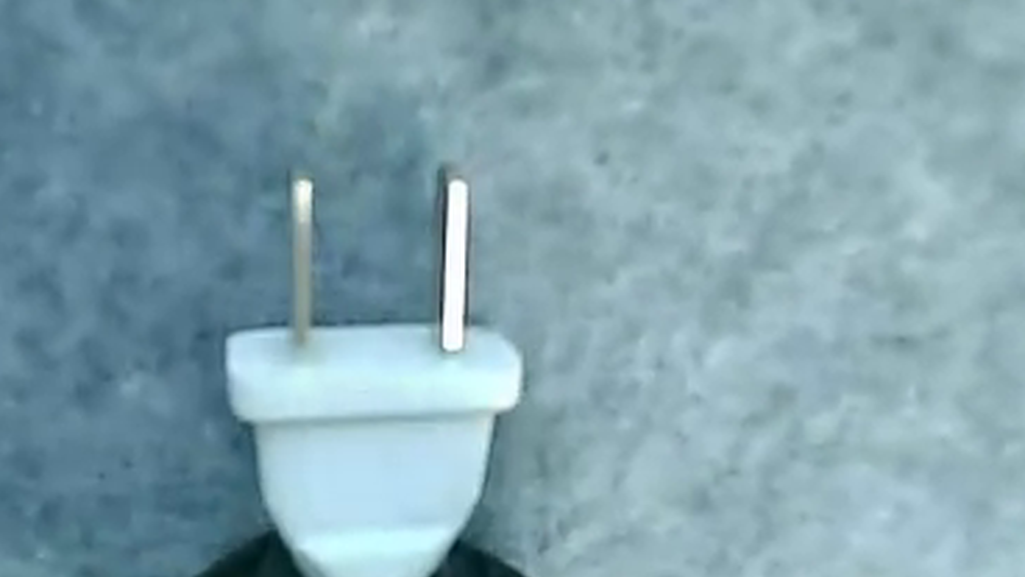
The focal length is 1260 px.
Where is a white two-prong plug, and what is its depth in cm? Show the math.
Pixel: (374, 416)
Edges: (264, 484), (490, 424)
Size in the image = √((490 − 264)² + (484 − 424)²) = 234 px
Actual size ≈ 2.3 cm
Depth = focal length × actual size ÷ size in the image = 1260 × 2.3 ÷ 234 = 12.4 cm
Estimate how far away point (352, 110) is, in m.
0.13
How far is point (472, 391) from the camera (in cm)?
12.4
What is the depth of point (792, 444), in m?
0.13
